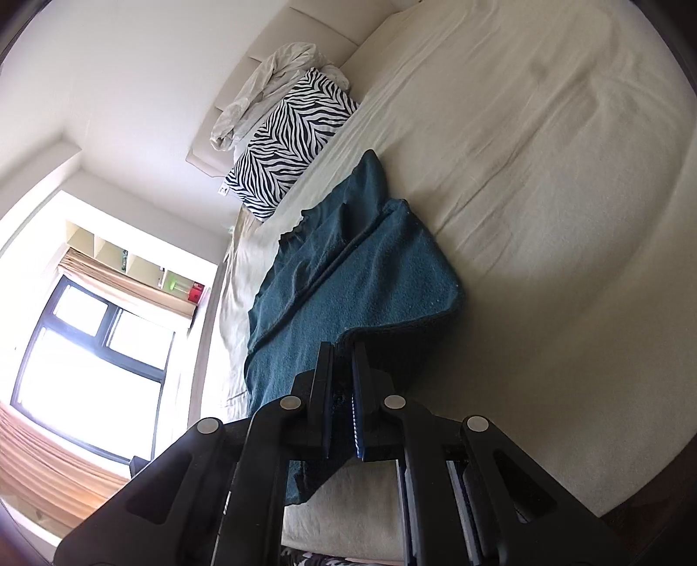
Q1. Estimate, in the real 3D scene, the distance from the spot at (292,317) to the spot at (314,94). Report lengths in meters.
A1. 0.762 meters

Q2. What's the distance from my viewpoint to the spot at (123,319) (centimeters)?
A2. 217.5 centimeters

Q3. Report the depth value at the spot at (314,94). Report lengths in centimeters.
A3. 76.2 centimeters

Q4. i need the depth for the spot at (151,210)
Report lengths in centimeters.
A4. 207.1 centimeters

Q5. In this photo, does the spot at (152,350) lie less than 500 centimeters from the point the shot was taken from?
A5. Yep

